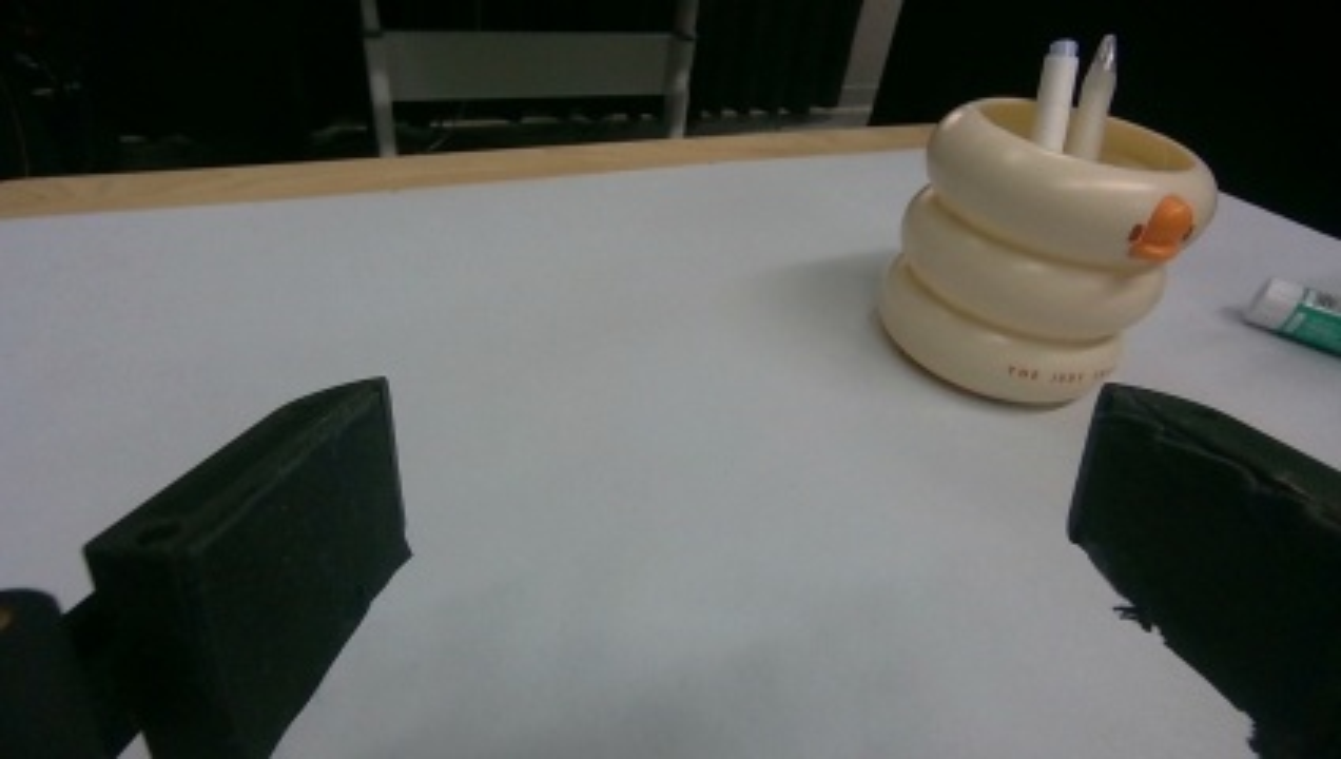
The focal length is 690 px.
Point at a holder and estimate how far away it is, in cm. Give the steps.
Location: (1045, 232)
Edges: (910, 208), (1158, 294)
Apparent span = √((1158 − 910)² + (294 − 208)²) = 262 px
True span ≈ 9.5 cm
Distance from the camera = focal length × true span / apparent span = 690 × 9.5 / 262 = 25.0 cm
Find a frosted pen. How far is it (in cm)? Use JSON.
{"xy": [1057, 61], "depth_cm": 27.8}
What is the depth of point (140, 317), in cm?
26.4
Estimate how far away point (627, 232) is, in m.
0.365
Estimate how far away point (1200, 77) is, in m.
0.901
